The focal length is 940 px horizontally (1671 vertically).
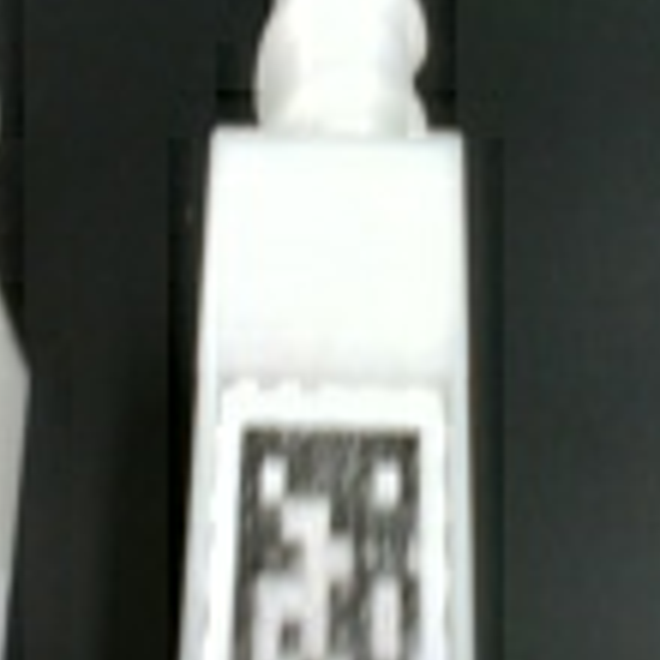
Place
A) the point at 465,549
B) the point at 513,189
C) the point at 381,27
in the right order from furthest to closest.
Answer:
the point at 513,189
the point at 381,27
the point at 465,549

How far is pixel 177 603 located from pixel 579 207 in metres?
0.069

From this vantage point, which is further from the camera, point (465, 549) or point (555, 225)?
point (555, 225)

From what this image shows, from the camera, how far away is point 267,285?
108 millimetres

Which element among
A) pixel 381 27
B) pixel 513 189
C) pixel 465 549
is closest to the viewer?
pixel 465 549

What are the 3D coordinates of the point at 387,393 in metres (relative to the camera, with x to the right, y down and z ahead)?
(0.006, 0.004, 0.103)

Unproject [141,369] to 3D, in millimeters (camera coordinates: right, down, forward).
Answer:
(-27, 3, 139)

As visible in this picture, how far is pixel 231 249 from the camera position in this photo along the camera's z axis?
0.109m

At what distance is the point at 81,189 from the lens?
148 mm

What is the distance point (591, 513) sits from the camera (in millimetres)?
131

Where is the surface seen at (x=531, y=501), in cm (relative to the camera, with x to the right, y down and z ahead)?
(2.8, 1.4, 13.2)

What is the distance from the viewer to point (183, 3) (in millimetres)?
157

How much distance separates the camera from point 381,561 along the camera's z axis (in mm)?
97

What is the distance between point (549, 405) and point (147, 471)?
5.8 centimetres

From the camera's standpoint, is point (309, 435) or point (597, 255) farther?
point (597, 255)

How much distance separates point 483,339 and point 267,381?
46 millimetres

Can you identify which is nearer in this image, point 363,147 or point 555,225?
point 363,147

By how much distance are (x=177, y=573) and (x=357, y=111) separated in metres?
0.043

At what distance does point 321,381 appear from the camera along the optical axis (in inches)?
4.08

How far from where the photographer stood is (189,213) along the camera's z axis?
146 mm

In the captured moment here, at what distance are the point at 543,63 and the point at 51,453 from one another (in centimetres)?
8.3

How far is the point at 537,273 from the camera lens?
14.2 centimetres
